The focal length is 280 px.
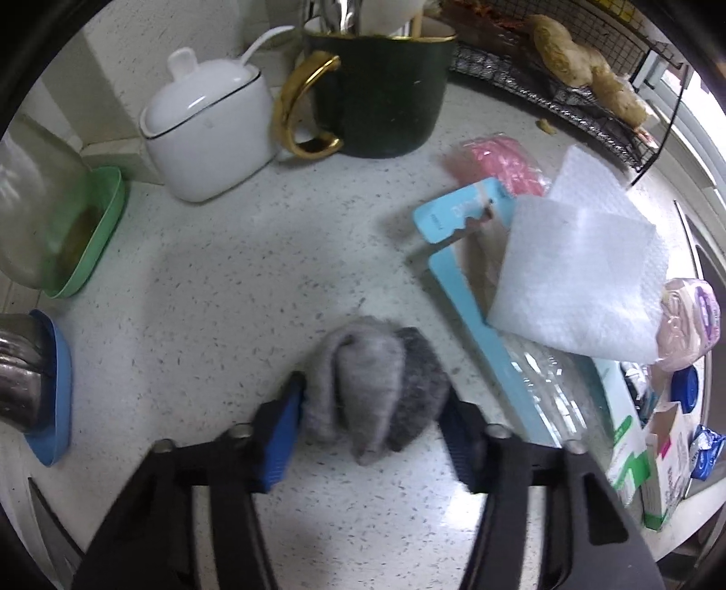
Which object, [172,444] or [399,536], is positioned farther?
[399,536]

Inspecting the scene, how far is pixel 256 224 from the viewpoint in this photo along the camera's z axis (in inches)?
5.41

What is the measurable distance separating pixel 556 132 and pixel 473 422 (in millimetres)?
277

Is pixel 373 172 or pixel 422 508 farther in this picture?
pixel 373 172

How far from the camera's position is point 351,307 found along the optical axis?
0.125 m

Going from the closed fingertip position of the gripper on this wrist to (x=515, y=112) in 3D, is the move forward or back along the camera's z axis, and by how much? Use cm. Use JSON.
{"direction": "forward", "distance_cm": 5.6}

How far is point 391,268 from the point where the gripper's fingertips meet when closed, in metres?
0.053

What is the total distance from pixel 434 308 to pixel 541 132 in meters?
0.211

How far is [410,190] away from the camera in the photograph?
14.7 cm

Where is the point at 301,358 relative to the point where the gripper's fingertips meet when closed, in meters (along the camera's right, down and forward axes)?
(-0.028, -0.011, -0.014)

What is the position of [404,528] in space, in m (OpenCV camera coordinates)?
(0.017, 0.101, 0.093)

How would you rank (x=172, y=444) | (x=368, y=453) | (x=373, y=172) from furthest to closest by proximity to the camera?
(x=373, y=172) > (x=368, y=453) > (x=172, y=444)

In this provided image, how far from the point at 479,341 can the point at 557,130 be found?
24.3 cm

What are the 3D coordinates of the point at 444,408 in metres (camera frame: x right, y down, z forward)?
(0.029, 0.039, 0.095)

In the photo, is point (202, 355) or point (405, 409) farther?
point (202, 355)

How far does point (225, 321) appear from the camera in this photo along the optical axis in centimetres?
12.1

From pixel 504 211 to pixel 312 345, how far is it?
129mm

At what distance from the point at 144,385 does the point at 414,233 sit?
6.52 inches

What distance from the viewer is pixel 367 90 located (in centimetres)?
10.1

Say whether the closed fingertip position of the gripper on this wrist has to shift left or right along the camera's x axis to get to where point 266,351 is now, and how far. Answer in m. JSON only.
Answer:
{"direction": "left", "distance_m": 0.044}

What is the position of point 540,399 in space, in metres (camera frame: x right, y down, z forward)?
(0.086, 0.048, 0.112)

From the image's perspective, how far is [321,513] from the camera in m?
0.095

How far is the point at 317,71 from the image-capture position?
0.090 metres

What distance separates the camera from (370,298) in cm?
12.6

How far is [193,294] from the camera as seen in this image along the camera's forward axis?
124mm

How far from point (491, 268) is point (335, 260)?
3.04 inches

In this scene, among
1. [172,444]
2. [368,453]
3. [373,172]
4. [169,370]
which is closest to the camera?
[172,444]
